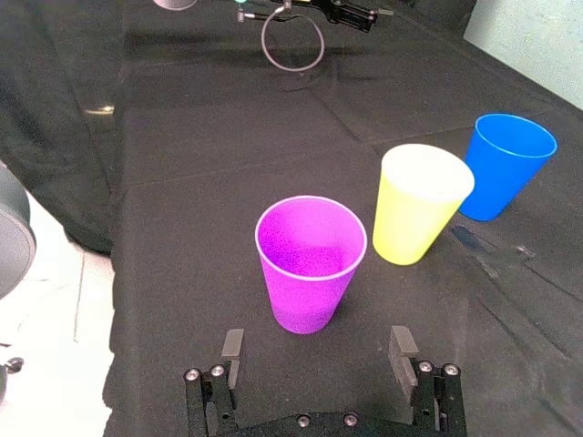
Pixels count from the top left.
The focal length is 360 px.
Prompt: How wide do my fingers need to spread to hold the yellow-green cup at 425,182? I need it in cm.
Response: 5.7

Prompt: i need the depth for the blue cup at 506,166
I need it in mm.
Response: 281

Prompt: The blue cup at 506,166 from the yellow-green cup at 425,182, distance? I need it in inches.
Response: 3.0

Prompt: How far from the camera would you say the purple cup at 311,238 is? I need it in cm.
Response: 24.7

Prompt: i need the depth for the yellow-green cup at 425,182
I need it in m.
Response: 0.258

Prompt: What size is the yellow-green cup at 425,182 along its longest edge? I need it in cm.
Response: 9.2

